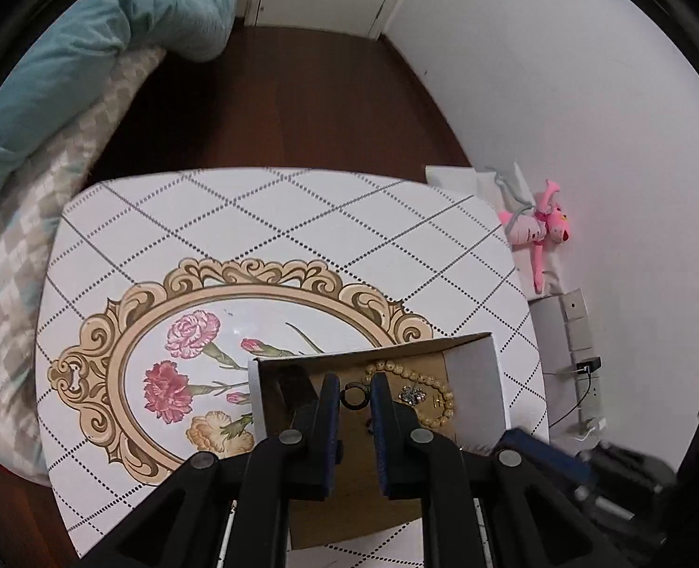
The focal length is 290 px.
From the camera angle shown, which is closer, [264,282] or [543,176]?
[264,282]

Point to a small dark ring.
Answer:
[355,396]

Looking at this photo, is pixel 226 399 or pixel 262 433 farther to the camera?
pixel 226 399

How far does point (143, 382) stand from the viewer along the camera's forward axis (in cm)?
17.6

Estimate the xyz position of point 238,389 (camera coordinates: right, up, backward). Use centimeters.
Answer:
(-8.6, -8.0, -20.0)

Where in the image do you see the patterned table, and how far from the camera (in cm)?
(303, 211), 27.4 cm

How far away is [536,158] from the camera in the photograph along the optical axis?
712mm

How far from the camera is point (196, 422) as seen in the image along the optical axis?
0.588 ft

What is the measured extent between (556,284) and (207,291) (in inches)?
34.27

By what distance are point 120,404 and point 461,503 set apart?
0.800 feet

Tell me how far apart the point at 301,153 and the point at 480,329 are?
83.8cm

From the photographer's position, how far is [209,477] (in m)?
0.058

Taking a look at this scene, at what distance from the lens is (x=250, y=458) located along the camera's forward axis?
0.222 feet

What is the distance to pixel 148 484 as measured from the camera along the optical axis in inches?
5.66

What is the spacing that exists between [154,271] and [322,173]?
197 millimetres

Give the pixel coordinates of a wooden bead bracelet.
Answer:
(436, 385)

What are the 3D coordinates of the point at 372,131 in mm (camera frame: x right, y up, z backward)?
(93, 623, -1051)

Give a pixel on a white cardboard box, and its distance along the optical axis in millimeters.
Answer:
(497, 375), 194 millimeters

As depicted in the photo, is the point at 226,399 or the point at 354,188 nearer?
the point at 226,399

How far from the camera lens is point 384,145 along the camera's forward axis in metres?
1.036

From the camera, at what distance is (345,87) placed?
3.709 feet
